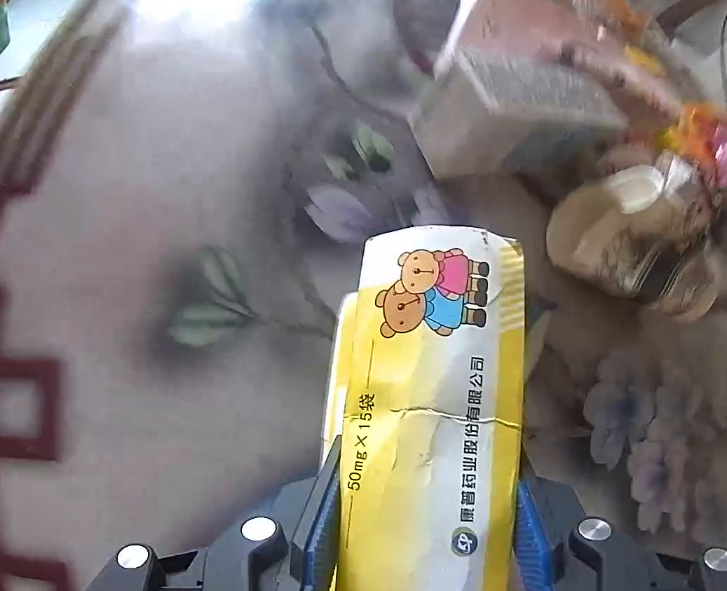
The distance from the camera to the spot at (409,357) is 0.100 m.
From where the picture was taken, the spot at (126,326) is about 0.136 m away.
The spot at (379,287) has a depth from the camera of 0.112 m.
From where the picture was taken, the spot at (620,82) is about 0.197 m away.
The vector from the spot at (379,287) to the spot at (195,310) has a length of 0.072 m.
